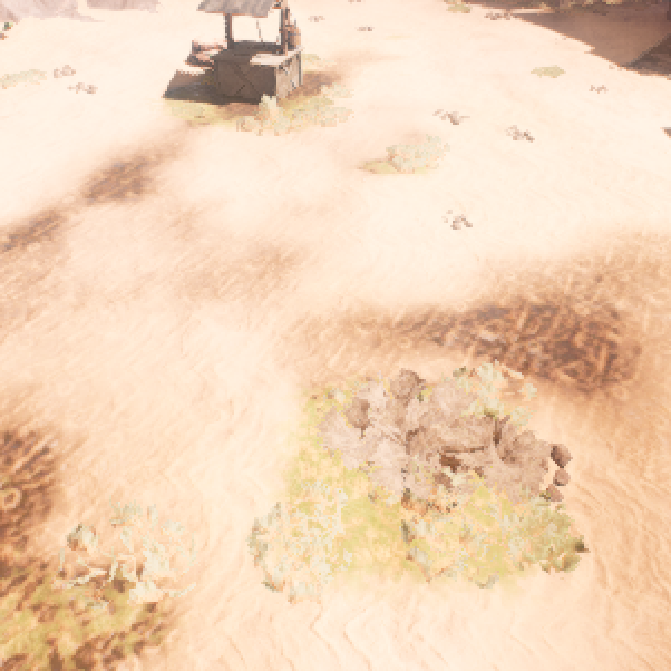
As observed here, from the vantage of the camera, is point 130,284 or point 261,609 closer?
point 261,609

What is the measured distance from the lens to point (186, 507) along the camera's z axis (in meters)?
6.24

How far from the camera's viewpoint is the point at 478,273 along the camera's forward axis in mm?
8978

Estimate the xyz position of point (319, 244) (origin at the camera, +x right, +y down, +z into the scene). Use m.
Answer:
(-0.22, -1.27, 9.49)

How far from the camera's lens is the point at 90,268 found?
9.17 metres

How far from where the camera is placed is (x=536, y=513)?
6.01 m

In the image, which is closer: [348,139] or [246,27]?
[348,139]

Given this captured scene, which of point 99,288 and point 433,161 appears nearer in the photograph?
point 99,288

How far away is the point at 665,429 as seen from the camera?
687 centimetres

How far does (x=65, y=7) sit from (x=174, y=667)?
19.2 m

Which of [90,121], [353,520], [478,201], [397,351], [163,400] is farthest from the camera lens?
[90,121]

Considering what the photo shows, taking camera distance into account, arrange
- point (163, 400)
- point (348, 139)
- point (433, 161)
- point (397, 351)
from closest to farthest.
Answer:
point (163, 400) → point (397, 351) → point (433, 161) → point (348, 139)

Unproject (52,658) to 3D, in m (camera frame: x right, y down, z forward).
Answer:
(-1.98, 2.21, 5.24)

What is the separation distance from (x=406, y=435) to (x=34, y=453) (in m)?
3.42

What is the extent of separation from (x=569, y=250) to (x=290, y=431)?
4794 millimetres

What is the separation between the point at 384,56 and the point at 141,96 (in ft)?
19.4

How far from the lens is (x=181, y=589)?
5.61 m

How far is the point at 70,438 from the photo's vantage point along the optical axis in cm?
687

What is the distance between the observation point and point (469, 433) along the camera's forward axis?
6379mm

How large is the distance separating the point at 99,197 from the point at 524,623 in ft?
27.7

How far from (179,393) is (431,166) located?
617 centimetres

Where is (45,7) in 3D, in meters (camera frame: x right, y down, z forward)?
(-8.16, -9.24, 18.96)

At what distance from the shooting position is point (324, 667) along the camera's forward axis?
205 inches
